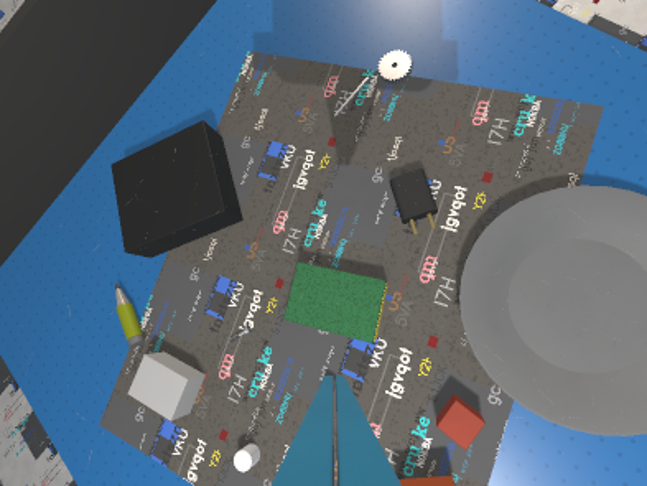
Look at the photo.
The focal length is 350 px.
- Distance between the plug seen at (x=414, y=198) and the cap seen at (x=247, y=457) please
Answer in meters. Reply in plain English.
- The Euclidean distance from the plug seen at (x=414, y=198) to the cap seen at (x=247, y=457) measures 0.320 m.
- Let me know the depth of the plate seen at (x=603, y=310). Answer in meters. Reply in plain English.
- In this image, the depth of the plate seen at (x=603, y=310) is roughly 0.314 m.
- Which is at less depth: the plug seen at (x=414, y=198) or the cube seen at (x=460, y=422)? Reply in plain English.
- Of the plug seen at (x=414, y=198) and the cube seen at (x=460, y=422), the one in front from the camera's view is the cube.
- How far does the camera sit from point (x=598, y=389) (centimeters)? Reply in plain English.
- Point (x=598, y=389) is at a depth of 29.9 cm.
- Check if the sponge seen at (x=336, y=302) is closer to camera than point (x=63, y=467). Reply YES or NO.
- YES
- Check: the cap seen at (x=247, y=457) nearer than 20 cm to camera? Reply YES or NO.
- NO
